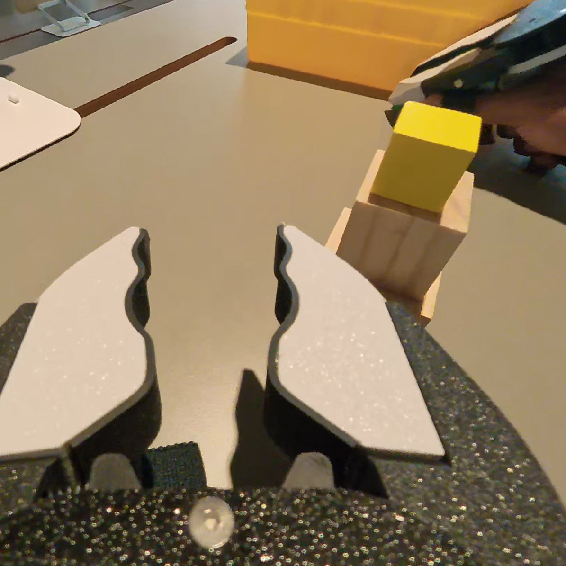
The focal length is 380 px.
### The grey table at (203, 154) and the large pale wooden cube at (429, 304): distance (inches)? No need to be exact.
Roughly 8 in in a straight line.

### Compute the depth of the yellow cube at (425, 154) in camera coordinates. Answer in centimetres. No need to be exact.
About 13 cm from the camera.

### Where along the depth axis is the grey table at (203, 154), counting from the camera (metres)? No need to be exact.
Close to 0.30 m.

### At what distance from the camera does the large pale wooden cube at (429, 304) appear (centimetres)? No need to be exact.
I'd say 17 cm.

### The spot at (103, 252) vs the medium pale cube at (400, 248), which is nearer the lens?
The spot at (103, 252) is closer to the camera.

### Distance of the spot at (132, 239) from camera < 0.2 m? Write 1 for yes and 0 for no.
1

